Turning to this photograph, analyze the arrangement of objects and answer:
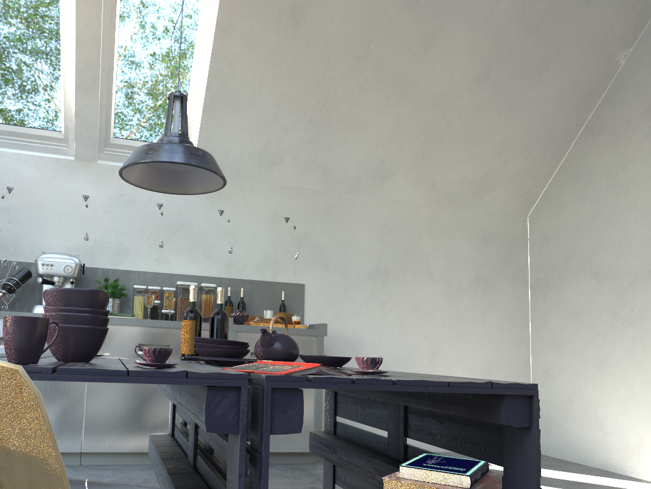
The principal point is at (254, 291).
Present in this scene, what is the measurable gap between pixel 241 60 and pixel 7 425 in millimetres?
3978

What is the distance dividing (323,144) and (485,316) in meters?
2.32

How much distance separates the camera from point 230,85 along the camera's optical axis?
14.3 ft

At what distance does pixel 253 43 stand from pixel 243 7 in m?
0.26

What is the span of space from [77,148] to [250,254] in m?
1.67

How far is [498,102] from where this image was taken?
4.80 meters

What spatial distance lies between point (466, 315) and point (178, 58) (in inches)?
138

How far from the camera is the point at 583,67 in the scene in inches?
185

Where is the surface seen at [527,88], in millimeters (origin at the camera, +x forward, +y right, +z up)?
(4753, 2331, 1734)

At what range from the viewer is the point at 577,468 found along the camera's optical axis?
4.69 m

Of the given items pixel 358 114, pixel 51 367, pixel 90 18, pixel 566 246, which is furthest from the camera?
pixel 566 246

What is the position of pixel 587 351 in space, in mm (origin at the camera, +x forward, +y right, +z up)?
(4899, 2904, -526)

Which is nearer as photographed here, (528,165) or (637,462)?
(637,462)

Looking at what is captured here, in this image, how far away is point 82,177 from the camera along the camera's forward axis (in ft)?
15.1

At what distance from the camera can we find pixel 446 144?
5.00m

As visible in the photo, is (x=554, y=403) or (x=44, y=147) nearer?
(x=44, y=147)

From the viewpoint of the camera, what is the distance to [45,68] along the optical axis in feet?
14.0

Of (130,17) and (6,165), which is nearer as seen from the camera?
(130,17)

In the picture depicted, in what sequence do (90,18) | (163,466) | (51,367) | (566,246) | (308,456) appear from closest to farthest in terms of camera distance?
(51,367), (163,466), (90,18), (308,456), (566,246)

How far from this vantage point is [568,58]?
15.2 feet

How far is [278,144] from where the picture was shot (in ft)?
15.7

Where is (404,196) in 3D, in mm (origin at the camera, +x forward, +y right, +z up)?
(5317, 1417, 913)

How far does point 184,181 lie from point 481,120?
3532mm
